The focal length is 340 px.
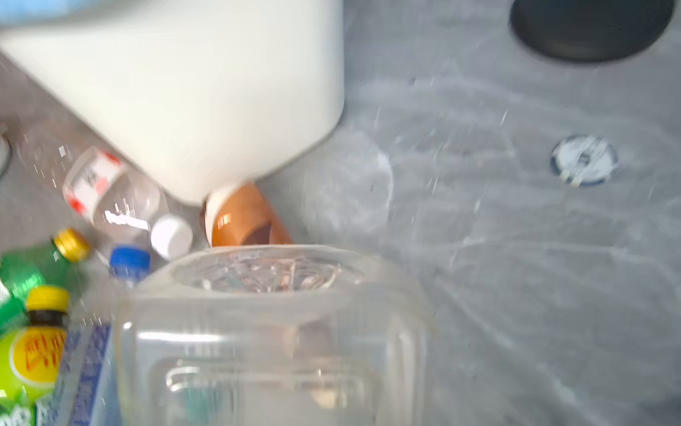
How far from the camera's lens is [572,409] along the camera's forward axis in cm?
22.9

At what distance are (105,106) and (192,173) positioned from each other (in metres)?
0.08

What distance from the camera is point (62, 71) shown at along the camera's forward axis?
155 mm

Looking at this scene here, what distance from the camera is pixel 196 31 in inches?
6.80

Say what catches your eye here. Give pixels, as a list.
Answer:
- clear bottle [277,385]

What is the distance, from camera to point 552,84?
334 mm

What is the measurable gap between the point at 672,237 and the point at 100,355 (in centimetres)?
39.8

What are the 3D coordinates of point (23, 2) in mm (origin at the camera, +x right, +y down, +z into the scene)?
(-123, -77, 114)

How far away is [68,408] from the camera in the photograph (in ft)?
0.62

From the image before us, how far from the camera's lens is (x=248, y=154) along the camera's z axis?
0.883 feet

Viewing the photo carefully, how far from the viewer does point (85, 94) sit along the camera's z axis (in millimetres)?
170

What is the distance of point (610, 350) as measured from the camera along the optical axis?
0.24 m

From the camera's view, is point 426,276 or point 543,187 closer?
point 426,276

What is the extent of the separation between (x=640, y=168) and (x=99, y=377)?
412 millimetres

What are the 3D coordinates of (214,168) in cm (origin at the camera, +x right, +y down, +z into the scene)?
(-10.4, -3.4, 26.2)

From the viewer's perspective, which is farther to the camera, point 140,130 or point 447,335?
point 447,335

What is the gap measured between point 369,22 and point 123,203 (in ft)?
1.03

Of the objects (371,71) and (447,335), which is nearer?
(447,335)
